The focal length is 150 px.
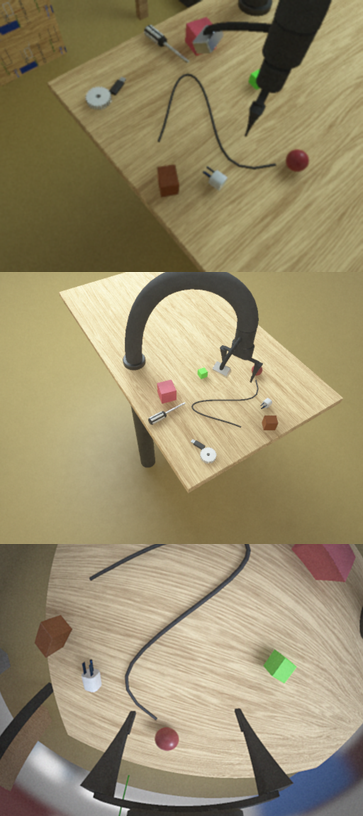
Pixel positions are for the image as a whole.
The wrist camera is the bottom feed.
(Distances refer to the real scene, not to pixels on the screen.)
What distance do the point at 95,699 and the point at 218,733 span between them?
236mm

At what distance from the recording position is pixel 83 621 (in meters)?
0.161

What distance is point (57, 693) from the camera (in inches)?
9.53

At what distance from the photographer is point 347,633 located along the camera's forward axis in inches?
5.23

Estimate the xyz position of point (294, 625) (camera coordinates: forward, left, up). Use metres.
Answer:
(0.147, -0.150, 0.070)

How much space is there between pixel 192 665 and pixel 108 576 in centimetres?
15.6

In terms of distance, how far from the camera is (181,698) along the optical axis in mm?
220

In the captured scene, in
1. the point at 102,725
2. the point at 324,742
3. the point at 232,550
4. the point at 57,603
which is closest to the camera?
the point at 232,550

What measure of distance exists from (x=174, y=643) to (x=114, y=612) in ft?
0.280

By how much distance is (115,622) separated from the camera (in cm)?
16.3

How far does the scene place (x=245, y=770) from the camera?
37.5cm

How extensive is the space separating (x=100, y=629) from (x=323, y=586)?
0.320m

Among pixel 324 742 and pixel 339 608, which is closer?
pixel 339 608

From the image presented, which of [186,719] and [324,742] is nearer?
[186,719]

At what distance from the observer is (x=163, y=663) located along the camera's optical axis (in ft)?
0.623

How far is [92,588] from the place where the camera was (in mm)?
138

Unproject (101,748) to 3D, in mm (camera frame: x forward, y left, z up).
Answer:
(341, 222, -193)

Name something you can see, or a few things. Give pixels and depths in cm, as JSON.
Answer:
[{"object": "block", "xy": [52, 635], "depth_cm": 13.2}, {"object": "plug", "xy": [91, 678], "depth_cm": 18.1}, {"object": "ball", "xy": [167, 739], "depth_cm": 22.5}, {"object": "cube", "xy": [280, 666], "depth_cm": 15.1}]
